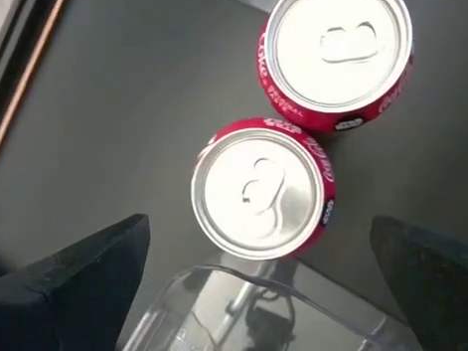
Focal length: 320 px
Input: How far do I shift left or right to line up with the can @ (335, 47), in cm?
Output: Maybe 2.8 cm right.
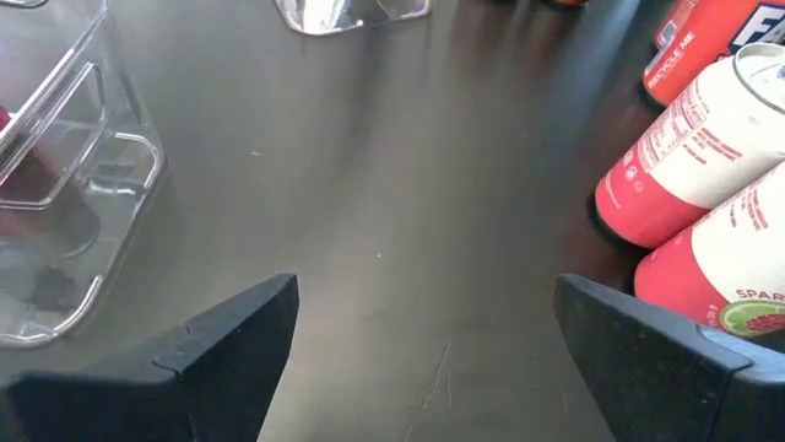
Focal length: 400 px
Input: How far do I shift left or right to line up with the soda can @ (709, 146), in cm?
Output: Maybe 14.6 cm right.
